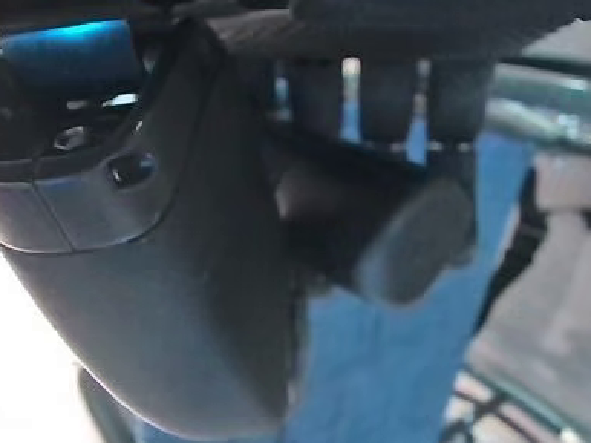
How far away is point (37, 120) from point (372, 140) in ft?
0.257

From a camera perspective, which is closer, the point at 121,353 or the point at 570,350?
the point at 121,353

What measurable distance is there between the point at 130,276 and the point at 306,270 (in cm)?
4.0

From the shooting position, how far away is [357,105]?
0.408 ft

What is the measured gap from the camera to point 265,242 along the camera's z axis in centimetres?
8.0

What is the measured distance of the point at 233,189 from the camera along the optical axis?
70 mm

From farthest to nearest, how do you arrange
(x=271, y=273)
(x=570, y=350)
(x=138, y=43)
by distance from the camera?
(x=570, y=350) > (x=271, y=273) > (x=138, y=43)

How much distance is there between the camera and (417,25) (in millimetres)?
66

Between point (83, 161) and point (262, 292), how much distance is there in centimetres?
3.7

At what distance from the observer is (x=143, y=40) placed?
6.1 cm

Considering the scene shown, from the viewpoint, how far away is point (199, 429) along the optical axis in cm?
9.0

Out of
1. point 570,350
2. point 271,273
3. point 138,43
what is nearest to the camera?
point 138,43

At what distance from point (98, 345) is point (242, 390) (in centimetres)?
2.5

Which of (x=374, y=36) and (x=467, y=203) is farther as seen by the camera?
(x=467, y=203)

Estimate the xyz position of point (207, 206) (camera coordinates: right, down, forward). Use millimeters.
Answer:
(-12, -2, 66)

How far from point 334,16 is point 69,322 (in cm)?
6.1

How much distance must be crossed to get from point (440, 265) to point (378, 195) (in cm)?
2.3

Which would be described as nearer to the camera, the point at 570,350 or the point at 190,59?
the point at 190,59

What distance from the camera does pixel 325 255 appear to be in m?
0.098

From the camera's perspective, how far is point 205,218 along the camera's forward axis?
6.6cm

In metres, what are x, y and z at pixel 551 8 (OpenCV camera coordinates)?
(0.036, -0.030, 0.063)

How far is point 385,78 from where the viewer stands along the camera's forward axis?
114 mm

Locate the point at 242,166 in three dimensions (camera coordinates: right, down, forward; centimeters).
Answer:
(-0.8, -0.9, 7.2)
